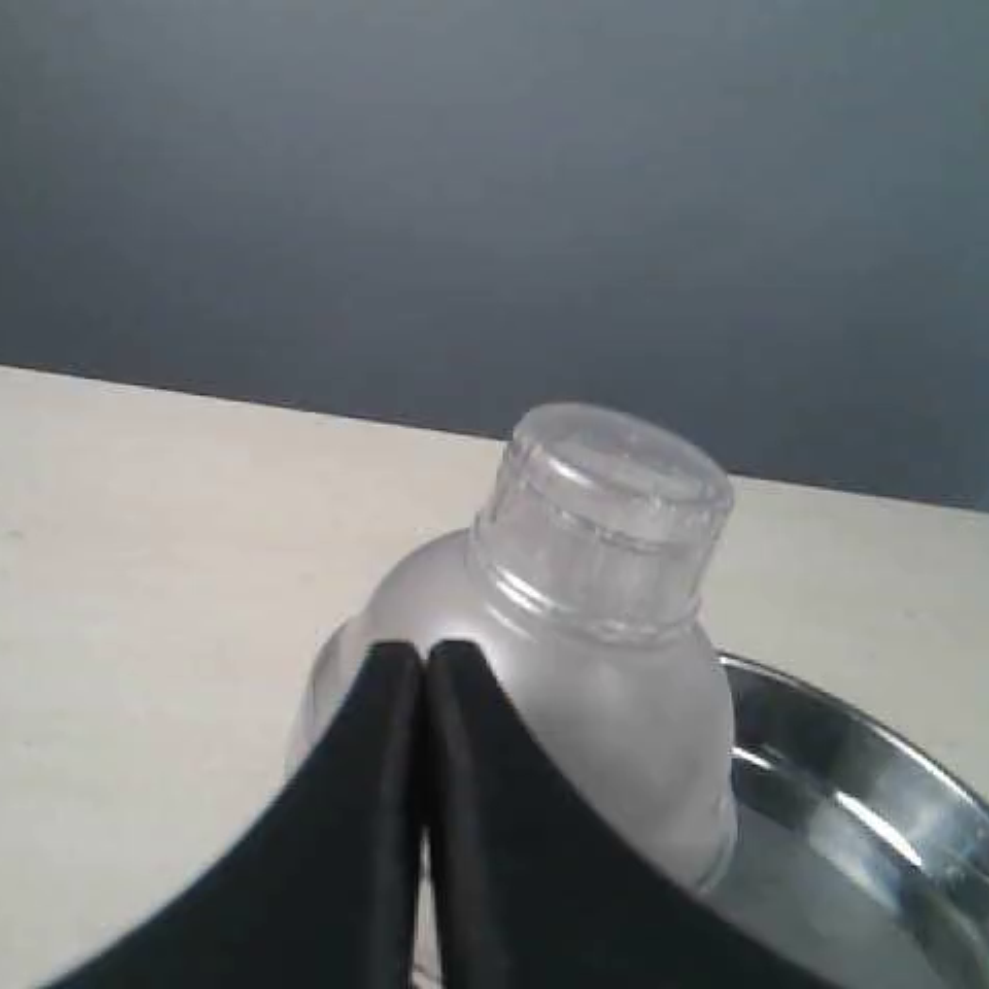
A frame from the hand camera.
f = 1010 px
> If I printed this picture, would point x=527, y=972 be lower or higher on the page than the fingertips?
Lower.
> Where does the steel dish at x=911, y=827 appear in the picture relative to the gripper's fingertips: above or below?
Below.
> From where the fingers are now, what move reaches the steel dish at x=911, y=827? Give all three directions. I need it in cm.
Right by 21.5 centimeters; down by 23.7 centimeters; forward by 25.8 centimeters.
